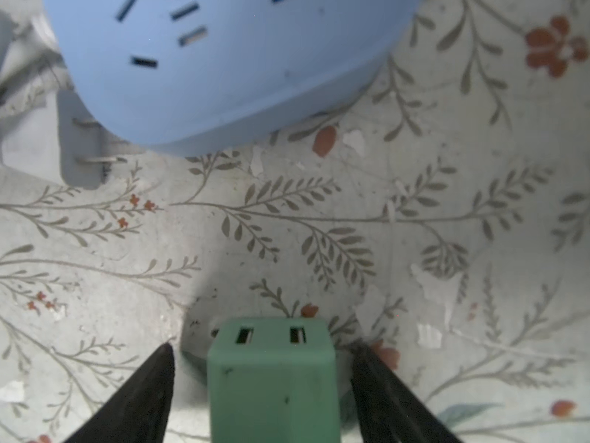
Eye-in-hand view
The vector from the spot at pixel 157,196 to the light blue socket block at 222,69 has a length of 55 mm.
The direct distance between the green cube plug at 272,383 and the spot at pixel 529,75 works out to 127 mm.
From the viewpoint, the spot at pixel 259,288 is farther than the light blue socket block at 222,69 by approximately 36 mm.
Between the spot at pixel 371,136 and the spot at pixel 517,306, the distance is 78 mm.
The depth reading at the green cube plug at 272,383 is 75 mm.
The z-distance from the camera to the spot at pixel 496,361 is 103 mm.
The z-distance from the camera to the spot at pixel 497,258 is 99 mm.
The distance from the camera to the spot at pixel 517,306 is 101 mm.
